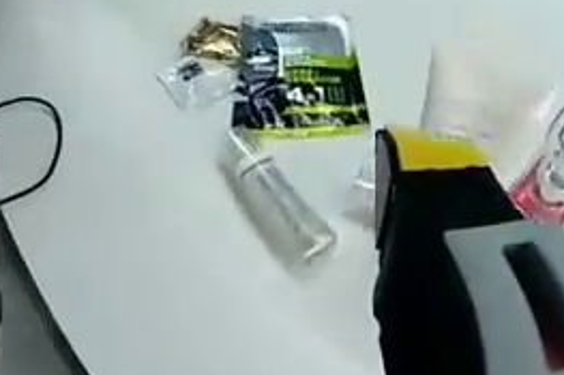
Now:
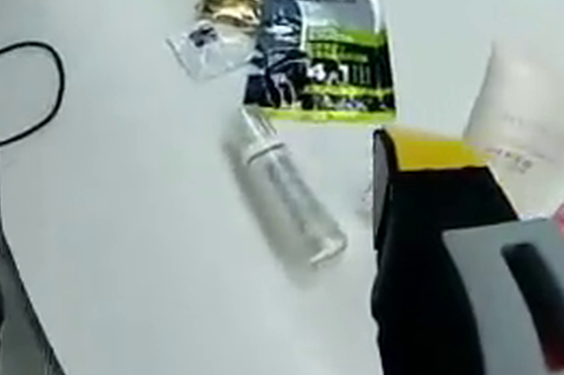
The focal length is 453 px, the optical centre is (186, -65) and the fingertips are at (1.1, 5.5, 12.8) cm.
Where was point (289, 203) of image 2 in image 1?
[281, 208]
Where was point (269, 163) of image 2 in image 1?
[259, 176]
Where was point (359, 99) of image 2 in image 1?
[335, 116]
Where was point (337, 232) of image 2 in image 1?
[326, 230]
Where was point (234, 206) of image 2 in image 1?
[230, 216]
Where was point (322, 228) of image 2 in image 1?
[312, 227]
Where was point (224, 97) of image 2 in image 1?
[213, 123]
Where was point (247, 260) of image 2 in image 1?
[244, 265]
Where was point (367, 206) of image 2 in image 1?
[363, 207]
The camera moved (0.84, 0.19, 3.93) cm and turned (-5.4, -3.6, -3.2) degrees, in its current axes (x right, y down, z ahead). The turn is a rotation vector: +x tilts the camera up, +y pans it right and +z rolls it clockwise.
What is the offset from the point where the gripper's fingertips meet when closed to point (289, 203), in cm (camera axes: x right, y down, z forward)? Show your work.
In image 1: (281, 208)
Lens distortion: too large to triangulate
Depth ~ 23.2 cm
Right of the camera ~ 6.2 cm
Down from the camera ~ 16.1 cm
Offset = (right, down, depth) - fingertips = (6.2, 16.1, 23.2) - (1.1, 5.5, 12.8) = (5.1, 10.6, 10.4) cm
Would closing now pinch that exact spot? no
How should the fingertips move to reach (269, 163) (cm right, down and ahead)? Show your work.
In image 1: (259, 176)
Lens distortion: too large to triangulate
Depth ~ 25.5 cm
Right of the camera ~ 5.2 cm
Down from the camera ~ 14.4 cm
Offset = (right, down, depth) - fingertips = (5.2, 14.4, 25.5) - (1.1, 5.5, 12.8) = (4.1, 8.9, 12.7) cm
Would closing now pinch that exact spot? no
